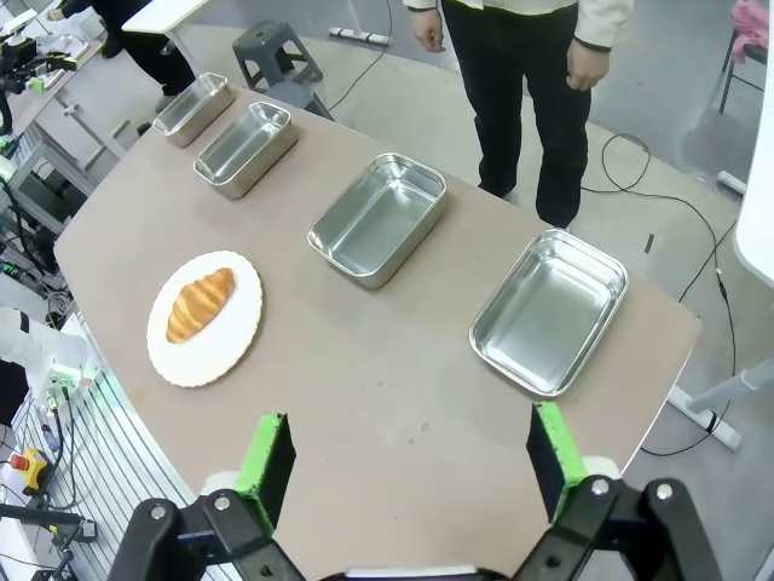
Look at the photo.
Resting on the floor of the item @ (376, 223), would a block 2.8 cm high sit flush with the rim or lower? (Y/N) Y
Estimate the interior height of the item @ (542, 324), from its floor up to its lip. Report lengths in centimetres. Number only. 5.1
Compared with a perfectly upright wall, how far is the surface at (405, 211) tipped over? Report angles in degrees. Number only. 87
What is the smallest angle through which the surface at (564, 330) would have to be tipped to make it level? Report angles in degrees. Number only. 0
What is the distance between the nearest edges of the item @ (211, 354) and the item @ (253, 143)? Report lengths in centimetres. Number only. 10.4
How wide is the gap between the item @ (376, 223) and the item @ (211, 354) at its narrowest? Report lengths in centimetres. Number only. 9.7
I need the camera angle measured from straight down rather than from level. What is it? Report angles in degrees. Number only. 29
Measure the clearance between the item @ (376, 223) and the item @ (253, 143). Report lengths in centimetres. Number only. 18.9
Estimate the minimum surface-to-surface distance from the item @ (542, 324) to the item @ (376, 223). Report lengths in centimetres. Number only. 12.5
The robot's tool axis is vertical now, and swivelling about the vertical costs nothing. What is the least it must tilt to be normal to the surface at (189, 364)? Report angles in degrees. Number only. 6
